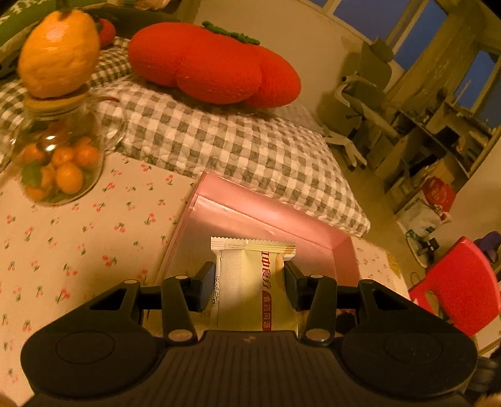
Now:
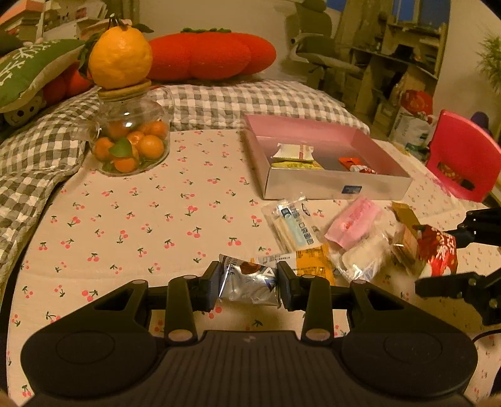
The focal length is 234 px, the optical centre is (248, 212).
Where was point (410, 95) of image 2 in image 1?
[435, 184]
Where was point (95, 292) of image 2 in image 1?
out of view
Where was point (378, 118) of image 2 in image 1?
[394, 191]
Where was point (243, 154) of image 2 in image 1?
[172, 228]
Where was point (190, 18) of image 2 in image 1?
[254, 13]
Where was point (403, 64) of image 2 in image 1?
[442, 149]
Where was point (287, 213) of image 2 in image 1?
hidden
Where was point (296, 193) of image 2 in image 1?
hidden
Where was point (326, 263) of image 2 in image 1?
out of view
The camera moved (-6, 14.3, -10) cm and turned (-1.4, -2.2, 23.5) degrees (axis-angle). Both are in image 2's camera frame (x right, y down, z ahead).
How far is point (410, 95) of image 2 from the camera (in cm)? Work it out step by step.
In image 1: (435, 184)
Lens distortion: too large to triangulate
Depth ≈ 130.7 cm
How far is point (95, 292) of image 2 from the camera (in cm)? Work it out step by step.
In image 1: out of view, so can't triangulate
Depth ≈ 17.2 cm
